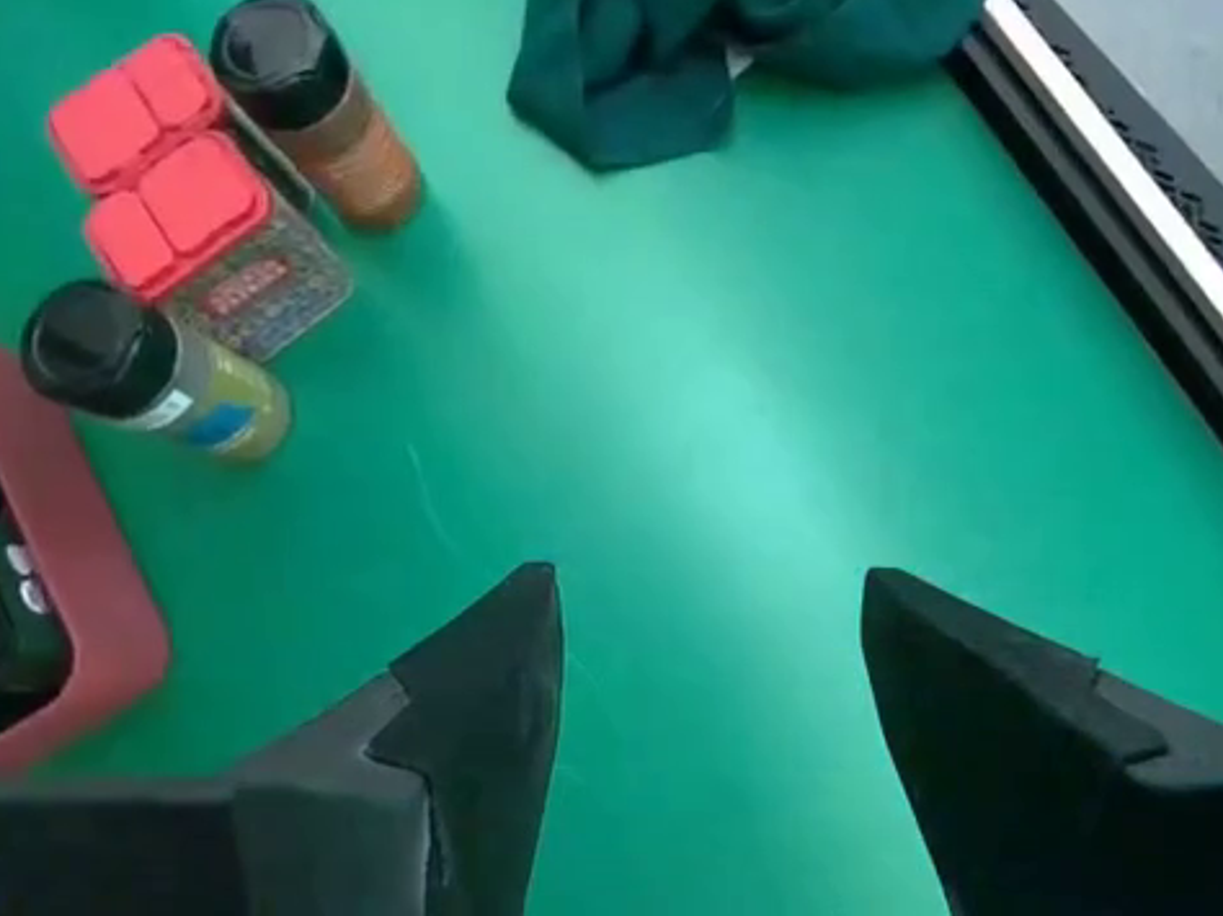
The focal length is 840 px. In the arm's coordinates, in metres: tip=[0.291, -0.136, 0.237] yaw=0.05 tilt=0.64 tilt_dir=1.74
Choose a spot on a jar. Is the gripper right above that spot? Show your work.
Jar: pixel (205, 243)
Going straight down, the gripper lands at: (717, 665)
Offset right in the picture ≈ -0.187 m
Offset up in the picture ≈ 0.149 m
Picture right, in the arm's axes = (cos(yaw), sin(yaw)) = (cos(0.05), sin(0.05)) = (0.999, 0.050)
Picture up, in the arm's axes = (-sin(yaw), cos(yaw)) = (-0.050, 0.999)
Move = offset right × picture right + offset up × picture up = -0.187 × (0.999, 0.050) + 0.149 × (-0.050, 0.999) = (-0.194, 0.140) m
Goal = tip + move = (0.291, -0.136) + (-0.194, 0.140) = (0.097, 0.004) m
Distance to move = √((-0.194)² + 0.140²) = 0.239 m
Lined up (within 0.02 m)? 0.239 ≥ 0.02, so no
